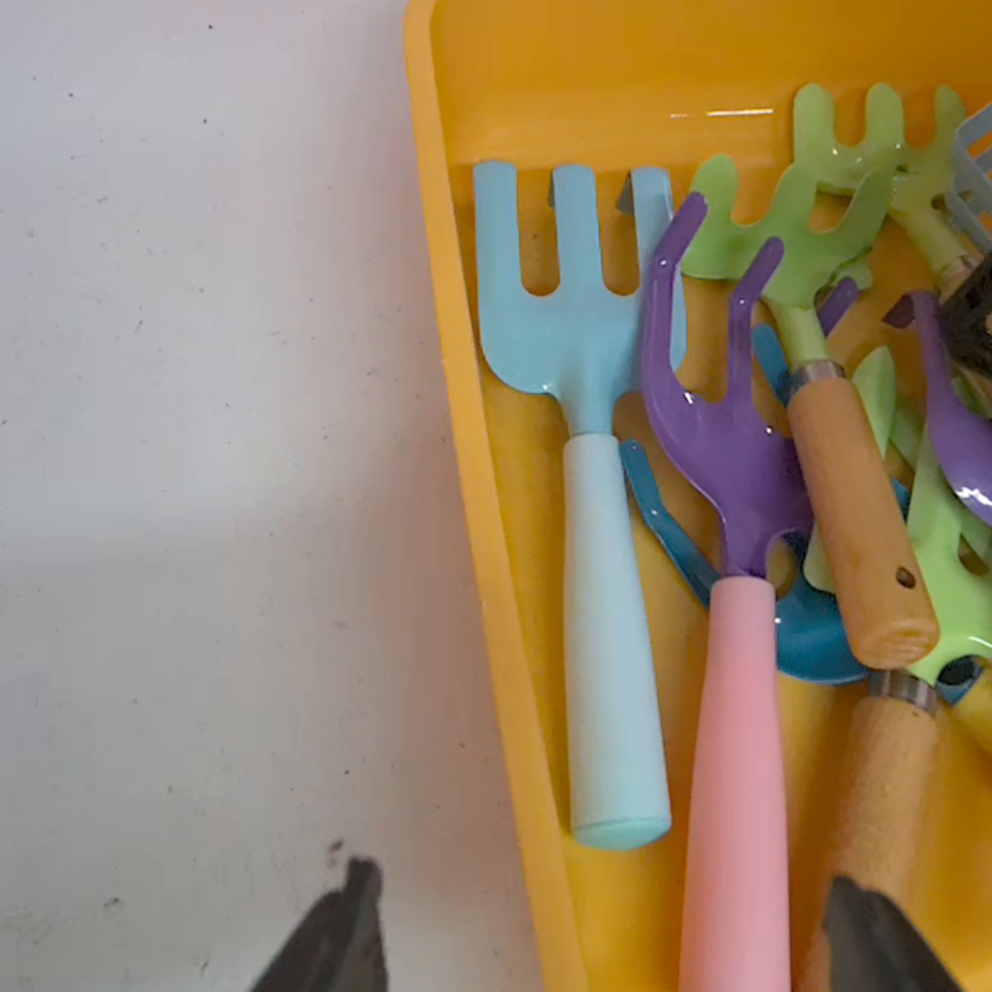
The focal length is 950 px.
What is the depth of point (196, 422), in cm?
28.4
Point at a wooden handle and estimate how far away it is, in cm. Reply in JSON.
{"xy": [840, 462], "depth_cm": 26.9}
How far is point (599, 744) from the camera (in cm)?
23.4
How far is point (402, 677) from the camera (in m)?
0.258
